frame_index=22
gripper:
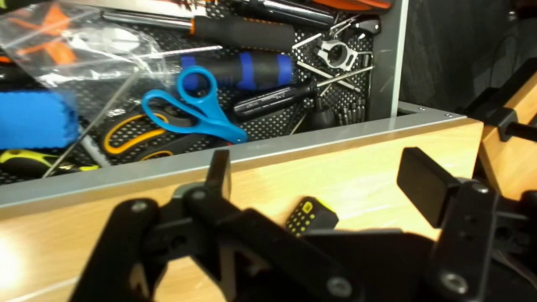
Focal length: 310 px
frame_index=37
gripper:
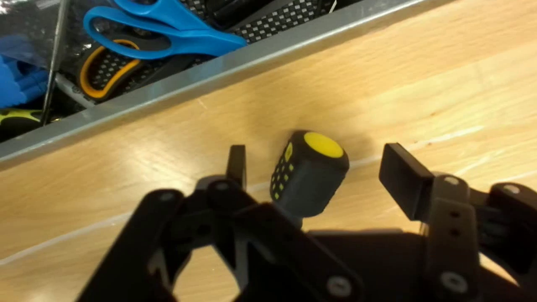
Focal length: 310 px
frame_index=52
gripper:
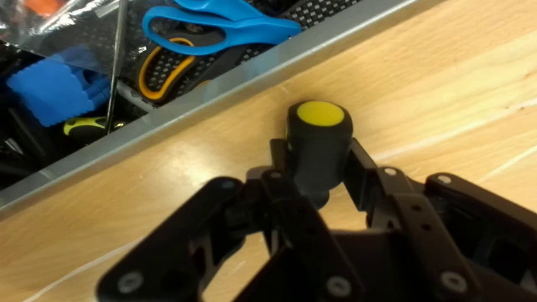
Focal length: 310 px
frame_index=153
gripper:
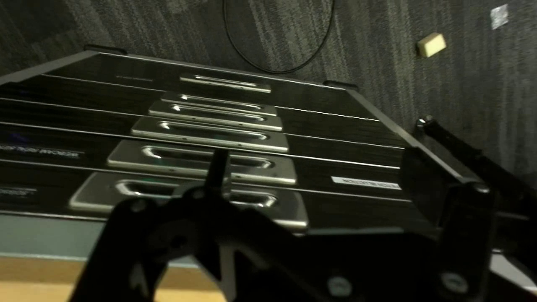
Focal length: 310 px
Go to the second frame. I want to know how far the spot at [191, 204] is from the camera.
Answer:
Around 108 mm
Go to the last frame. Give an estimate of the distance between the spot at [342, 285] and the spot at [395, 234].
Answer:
Around 32 mm
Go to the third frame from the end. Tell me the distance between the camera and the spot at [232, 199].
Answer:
Around 107 mm
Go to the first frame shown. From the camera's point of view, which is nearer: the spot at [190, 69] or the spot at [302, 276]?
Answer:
The spot at [302, 276]
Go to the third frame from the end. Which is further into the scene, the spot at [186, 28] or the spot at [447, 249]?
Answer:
The spot at [186, 28]
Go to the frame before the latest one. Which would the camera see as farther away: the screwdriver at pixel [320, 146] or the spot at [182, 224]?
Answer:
The screwdriver at pixel [320, 146]
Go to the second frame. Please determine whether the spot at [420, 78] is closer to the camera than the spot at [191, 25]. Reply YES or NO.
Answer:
YES
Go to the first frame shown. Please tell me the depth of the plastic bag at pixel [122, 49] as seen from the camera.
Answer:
Around 303 mm
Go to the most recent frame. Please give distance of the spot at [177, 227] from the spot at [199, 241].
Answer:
Around 9 mm
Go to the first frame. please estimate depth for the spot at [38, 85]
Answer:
Around 286 mm
